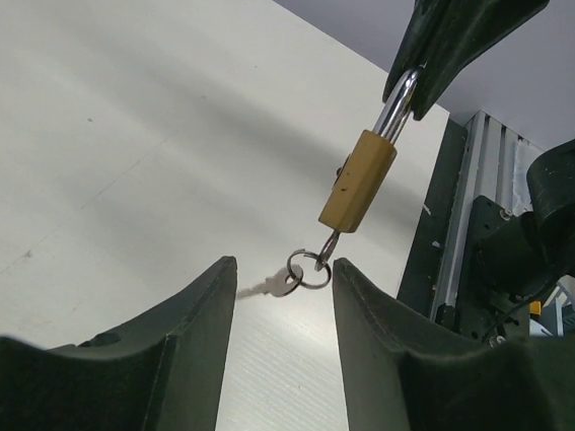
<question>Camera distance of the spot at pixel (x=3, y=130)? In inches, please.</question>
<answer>11.4 in</answer>
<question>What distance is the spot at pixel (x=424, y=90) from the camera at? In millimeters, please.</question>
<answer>124 mm</answer>
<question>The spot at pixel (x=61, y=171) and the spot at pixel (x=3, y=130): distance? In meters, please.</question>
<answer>0.054 m</answer>
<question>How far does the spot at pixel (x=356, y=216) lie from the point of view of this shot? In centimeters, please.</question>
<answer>12.1 cm</answer>
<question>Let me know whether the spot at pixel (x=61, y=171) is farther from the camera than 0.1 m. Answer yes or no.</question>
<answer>yes</answer>
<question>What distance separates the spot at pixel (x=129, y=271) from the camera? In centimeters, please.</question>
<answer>26.3 cm</answer>
